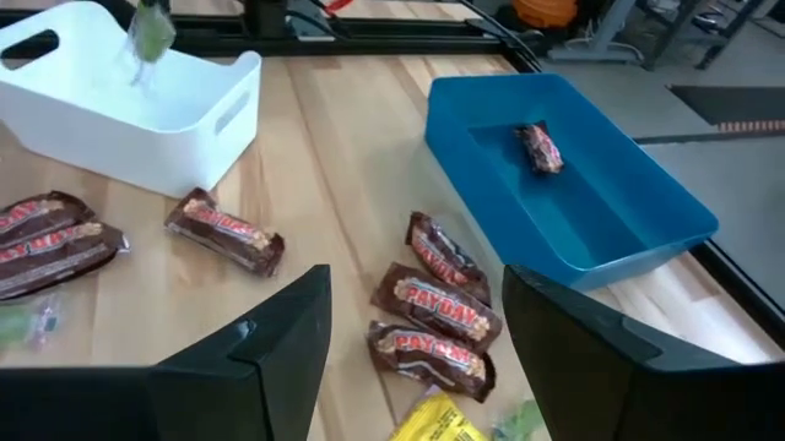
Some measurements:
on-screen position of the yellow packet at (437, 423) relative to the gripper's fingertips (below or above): Below.
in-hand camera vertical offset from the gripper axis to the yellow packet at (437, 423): Down 16 cm.
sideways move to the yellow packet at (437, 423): Right 2 cm.
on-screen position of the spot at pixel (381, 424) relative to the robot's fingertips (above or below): Below.
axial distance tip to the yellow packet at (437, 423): 10 cm.
